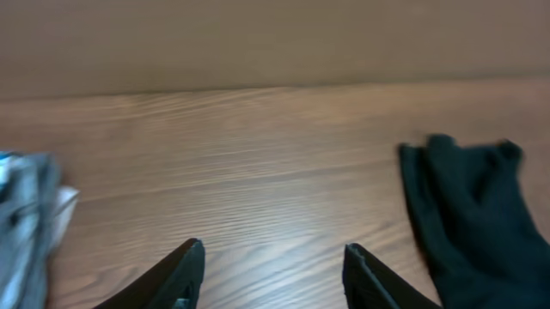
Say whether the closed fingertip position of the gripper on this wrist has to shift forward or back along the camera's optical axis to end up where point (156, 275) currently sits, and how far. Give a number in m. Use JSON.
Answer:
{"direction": "back", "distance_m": 0.028}

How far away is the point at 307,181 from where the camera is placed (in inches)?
15.70

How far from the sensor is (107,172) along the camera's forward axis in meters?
0.360

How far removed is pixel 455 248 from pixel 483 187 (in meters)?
0.114

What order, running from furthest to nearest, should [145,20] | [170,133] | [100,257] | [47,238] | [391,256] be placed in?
[170,133]
[391,256]
[145,20]
[100,257]
[47,238]

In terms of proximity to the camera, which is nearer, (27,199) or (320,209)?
(27,199)

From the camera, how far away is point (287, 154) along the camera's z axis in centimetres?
41.6

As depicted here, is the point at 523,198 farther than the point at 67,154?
Yes

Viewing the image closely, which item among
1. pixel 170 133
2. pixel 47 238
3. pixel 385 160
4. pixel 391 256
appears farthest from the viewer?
pixel 385 160

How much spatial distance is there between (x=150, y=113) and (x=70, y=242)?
196 millimetres

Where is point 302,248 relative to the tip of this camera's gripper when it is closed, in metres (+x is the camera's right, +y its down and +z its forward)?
(0.033, 0.084, 0.256)

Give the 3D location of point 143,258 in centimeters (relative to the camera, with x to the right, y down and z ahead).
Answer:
(-15.1, 11.9, 31.7)

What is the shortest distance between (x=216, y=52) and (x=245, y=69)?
56 millimetres

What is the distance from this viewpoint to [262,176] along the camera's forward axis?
0.392 metres

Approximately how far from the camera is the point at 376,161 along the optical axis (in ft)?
1.428

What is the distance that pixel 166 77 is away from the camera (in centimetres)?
41.5

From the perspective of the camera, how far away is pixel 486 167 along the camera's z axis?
1.482 feet

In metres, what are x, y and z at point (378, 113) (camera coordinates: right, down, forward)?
(0.178, -0.072, 0.487)

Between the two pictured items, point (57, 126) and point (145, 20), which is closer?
point (145, 20)

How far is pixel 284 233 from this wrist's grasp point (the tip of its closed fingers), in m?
0.269

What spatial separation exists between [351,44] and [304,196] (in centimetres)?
25.4

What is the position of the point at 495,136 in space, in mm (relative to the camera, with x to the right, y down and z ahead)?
(400, -35, 505)

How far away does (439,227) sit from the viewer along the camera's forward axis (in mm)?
390

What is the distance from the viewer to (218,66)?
16.53 inches

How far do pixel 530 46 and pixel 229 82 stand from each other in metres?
0.608

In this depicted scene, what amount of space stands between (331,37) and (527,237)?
15.88 inches

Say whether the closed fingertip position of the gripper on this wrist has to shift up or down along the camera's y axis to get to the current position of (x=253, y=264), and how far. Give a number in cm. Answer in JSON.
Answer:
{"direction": "down", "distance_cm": 9.7}
